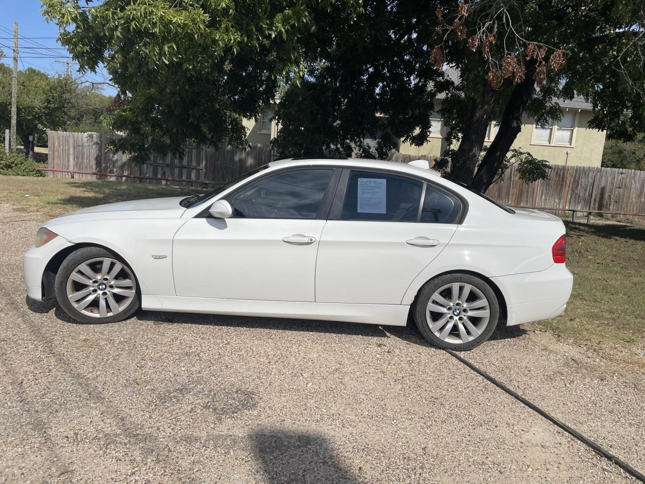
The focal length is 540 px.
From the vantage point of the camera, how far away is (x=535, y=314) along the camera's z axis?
4.93m

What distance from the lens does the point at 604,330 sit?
5902 mm

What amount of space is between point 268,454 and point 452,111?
12409mm

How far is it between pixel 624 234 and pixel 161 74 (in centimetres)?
1297

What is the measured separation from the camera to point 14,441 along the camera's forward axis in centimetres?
318

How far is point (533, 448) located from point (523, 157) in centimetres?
1190

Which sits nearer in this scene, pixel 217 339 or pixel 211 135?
pixel 217 339

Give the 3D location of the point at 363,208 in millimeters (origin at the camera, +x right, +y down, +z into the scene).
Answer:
(370, -305, 4922)

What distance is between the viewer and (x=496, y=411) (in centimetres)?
392

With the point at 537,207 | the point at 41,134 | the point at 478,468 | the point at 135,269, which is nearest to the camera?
the point at 478,468

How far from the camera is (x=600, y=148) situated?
83.4ft

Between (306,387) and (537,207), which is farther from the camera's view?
(537,207)

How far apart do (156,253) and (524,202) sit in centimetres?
1781

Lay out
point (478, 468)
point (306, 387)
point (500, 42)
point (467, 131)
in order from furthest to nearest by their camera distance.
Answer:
point (467, 131)
point (500, 42)
point (306, 387)
point (478, 468)

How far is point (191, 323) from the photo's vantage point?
5.30m

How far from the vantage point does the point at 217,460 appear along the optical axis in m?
3.13

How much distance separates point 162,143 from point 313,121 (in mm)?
3544

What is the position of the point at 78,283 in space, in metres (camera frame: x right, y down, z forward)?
(-2.27, 0.38, 5.02)

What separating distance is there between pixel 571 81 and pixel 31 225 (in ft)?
35.5

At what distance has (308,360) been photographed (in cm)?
460

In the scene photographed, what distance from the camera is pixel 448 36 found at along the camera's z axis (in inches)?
354

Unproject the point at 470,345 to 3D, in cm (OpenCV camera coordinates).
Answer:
(136, 95, 493)

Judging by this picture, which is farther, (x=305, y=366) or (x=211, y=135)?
(x=211, y=135)
